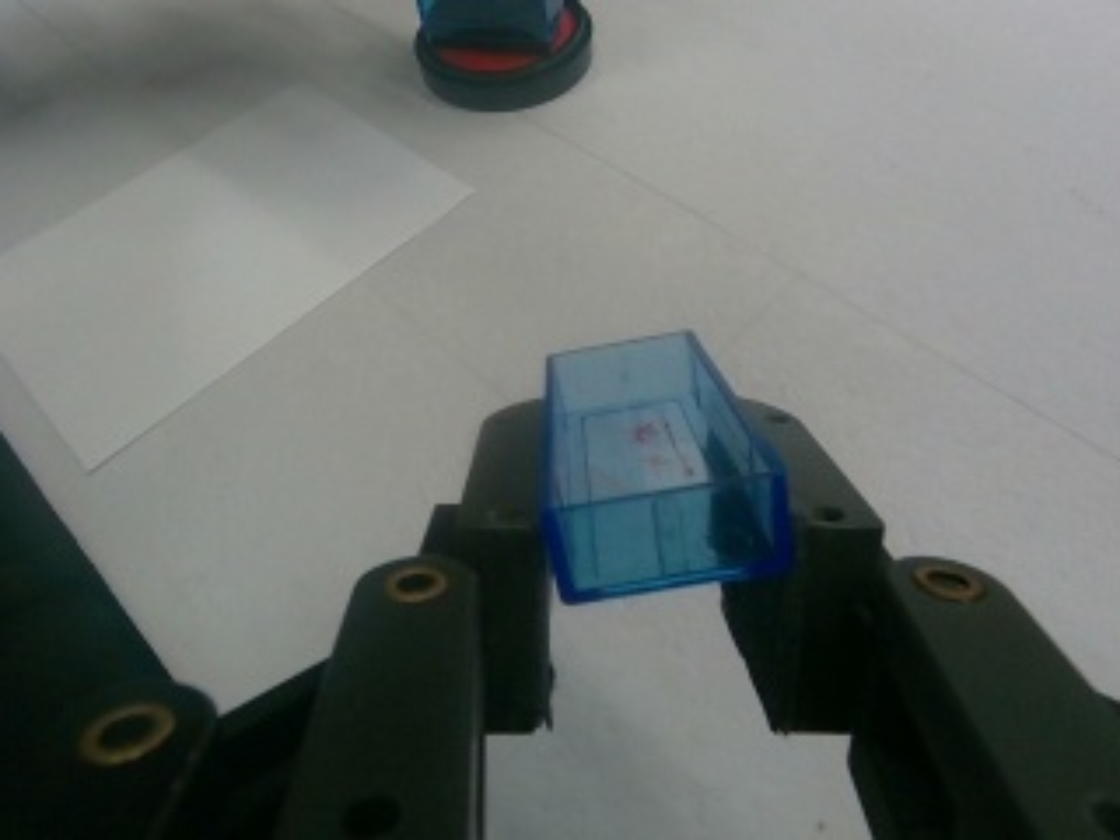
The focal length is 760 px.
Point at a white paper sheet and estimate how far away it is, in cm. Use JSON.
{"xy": [148, 292], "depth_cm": 24.9}
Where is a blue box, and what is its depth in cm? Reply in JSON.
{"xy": [677, 523], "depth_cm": 7.6}
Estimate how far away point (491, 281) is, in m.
0.241
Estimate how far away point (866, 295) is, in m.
0.228
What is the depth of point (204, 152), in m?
0.286
